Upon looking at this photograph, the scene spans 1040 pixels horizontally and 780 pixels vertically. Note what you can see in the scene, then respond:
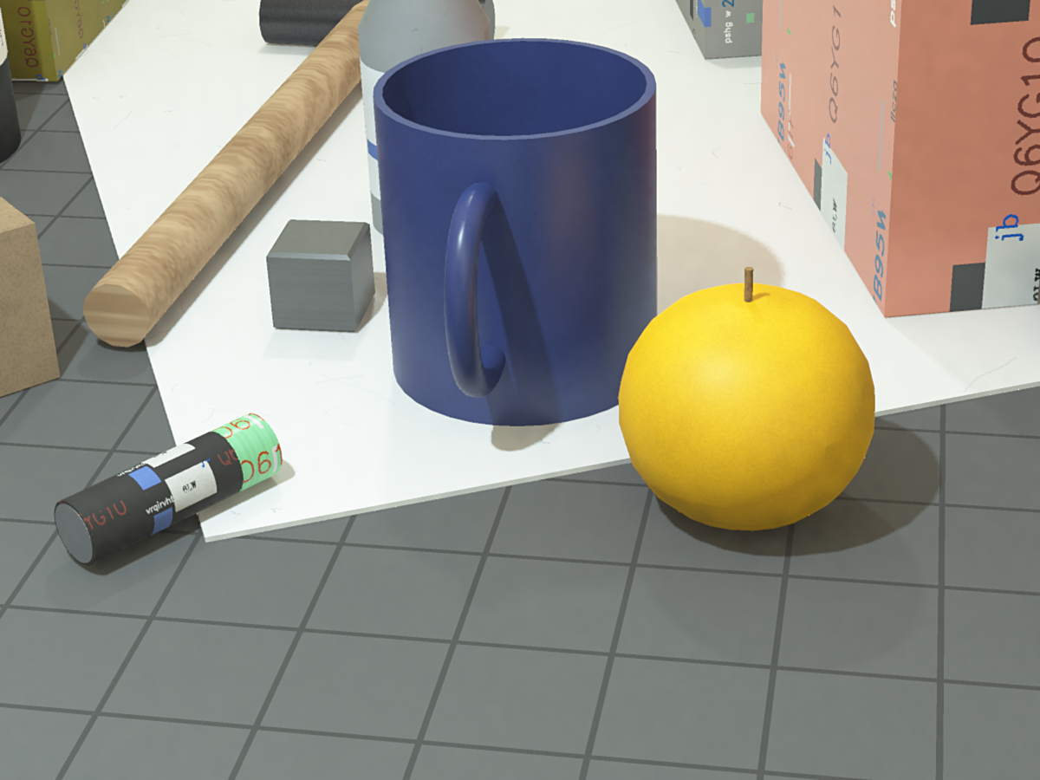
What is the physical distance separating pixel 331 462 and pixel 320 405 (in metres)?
0.038

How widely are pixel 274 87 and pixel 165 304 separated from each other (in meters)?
0.243

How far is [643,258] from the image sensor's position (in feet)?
2.201

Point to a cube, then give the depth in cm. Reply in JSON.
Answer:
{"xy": [321, 276], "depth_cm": 72.6}

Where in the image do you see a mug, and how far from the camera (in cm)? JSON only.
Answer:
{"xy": [521, 223], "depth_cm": 63.9}

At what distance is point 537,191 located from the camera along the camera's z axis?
0.634 m

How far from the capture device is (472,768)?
52.7cm

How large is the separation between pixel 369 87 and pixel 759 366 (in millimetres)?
259

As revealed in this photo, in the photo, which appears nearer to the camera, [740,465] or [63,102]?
[740,465]

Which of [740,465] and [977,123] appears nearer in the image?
[740,465]

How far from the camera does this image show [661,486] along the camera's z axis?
0.600m

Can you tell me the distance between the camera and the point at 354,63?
92.6cm

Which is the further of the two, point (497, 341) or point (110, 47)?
point (110, 47)

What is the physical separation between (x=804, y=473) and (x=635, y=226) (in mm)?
116

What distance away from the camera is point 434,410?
26.92 inches

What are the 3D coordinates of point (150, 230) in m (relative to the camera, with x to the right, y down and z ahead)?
(-0.135, -0.058, 0.759)

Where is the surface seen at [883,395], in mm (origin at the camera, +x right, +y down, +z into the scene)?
(120, 2, 683)

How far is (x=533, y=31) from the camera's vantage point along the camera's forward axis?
39.72 inches

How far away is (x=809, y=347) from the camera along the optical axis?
1.916 feet
